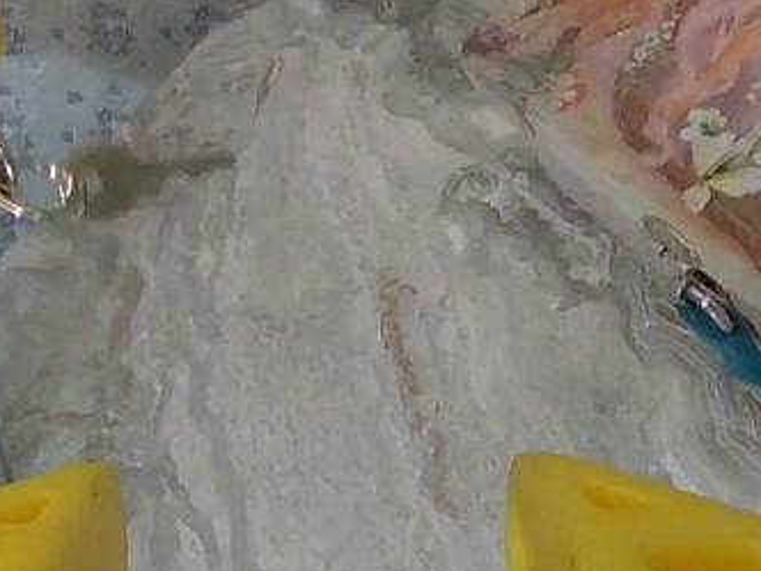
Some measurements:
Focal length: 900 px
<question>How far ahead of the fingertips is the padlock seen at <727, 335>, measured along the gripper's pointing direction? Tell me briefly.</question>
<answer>Roughly 15.1cm ahead of the tips.</answer>
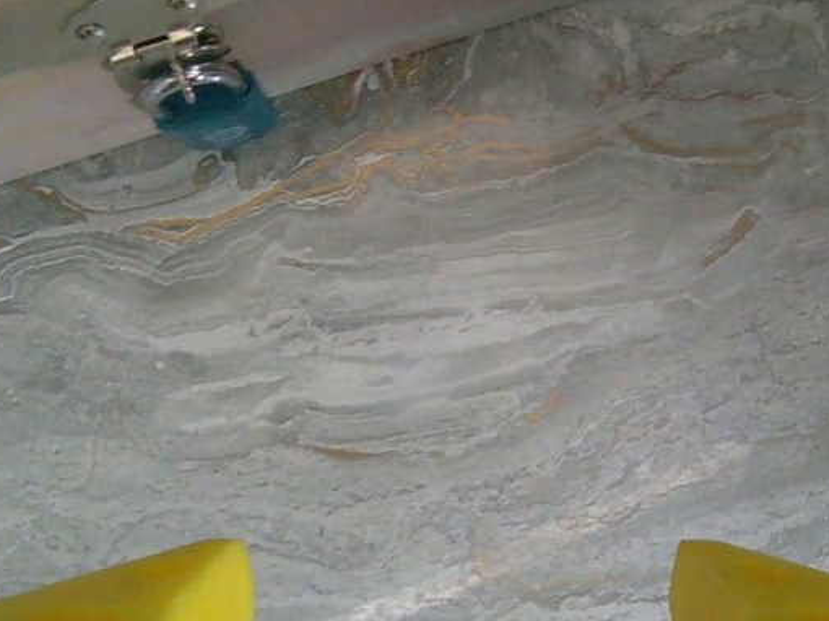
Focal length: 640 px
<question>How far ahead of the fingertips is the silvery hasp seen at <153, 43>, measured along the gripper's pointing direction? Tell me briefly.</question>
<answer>Roughly 3.9cm ahead of the tips.</answer>
